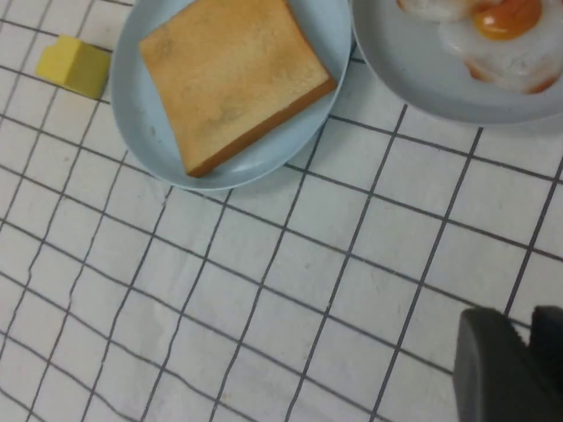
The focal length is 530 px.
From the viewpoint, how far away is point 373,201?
1.091 feet

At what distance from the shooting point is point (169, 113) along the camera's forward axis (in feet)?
1.262

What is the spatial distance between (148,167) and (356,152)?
148 mm

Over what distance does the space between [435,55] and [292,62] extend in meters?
0.091

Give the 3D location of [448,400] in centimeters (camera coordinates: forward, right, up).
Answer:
(29.6, 9.4, -10.7)

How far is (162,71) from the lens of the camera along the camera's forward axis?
39.4 centimetres

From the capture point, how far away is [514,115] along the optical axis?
30.0 cm

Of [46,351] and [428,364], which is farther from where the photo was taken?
[46,351]

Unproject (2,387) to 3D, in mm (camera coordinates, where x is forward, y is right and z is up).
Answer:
(427, -220, -139)

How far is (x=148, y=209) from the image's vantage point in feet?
1.309

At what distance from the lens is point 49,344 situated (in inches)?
16.33

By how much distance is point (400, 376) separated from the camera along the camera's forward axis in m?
0.308

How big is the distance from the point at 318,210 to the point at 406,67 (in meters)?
0.106

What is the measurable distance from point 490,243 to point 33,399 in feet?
1.152

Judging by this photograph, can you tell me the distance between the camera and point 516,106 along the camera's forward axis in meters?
0.304

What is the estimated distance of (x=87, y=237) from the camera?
41.7 centimetres

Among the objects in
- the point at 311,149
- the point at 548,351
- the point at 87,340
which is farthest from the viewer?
the point at 87,340

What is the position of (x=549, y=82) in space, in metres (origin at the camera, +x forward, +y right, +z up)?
(0.300, 0.152, 0.073)

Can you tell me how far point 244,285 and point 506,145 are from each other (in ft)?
0.613

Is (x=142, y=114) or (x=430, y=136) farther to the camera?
(x=142, y=114)

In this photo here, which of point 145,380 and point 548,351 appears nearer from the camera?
point 548,351

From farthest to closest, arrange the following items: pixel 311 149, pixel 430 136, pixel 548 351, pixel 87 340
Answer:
pixel 87 340 > pixel 311 149 > pixel 430 136 > pixel 548 351

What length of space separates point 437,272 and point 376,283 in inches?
1.47
